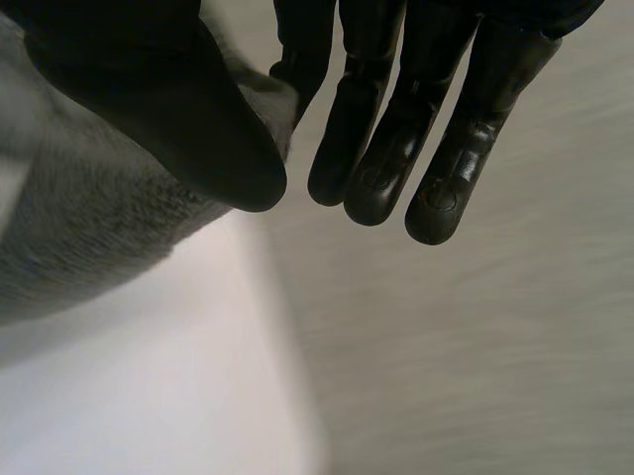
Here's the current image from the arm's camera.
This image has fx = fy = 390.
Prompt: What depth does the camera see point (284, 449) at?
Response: 57.8 cm

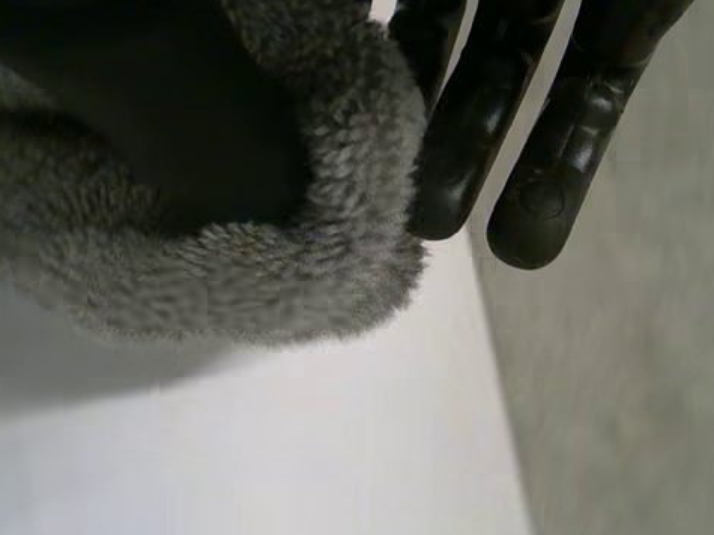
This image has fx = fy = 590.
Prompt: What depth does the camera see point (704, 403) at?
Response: 57.8 cm

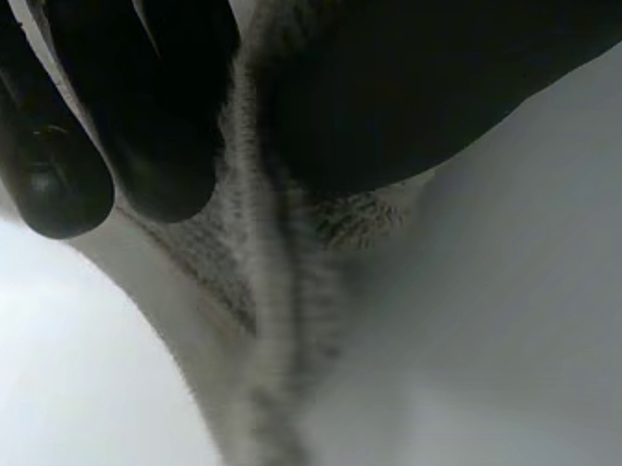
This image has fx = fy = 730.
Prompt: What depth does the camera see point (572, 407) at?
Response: 16.1 cm

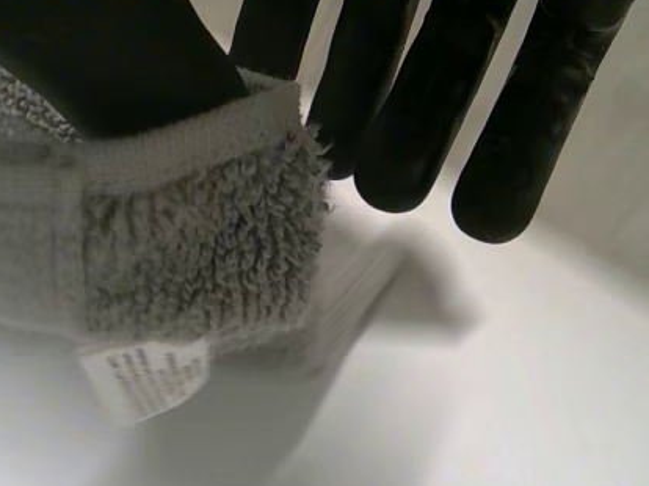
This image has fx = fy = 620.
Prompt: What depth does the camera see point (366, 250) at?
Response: 52.1 cm

